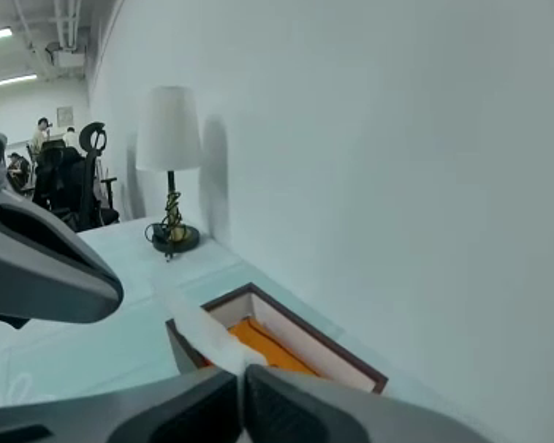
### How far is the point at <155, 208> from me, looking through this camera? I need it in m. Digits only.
0.967

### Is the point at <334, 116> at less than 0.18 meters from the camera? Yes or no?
No

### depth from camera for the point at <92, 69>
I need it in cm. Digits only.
243.2

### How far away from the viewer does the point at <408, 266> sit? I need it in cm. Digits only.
26.7

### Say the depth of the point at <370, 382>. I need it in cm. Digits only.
16.9

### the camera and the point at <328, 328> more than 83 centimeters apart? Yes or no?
No

